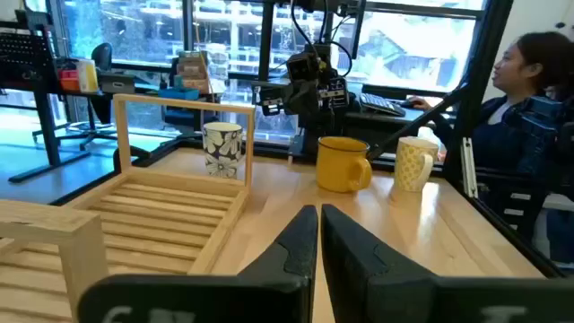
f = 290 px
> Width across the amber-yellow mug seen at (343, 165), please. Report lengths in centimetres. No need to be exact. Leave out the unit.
11
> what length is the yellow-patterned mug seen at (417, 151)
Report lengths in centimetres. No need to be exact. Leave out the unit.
12
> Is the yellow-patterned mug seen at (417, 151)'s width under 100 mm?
yes
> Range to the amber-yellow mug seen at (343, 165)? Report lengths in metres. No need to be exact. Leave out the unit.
0.59
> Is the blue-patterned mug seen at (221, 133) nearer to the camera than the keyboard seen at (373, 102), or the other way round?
blue-patterned mug
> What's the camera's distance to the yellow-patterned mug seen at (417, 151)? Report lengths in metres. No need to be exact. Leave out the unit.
0.62
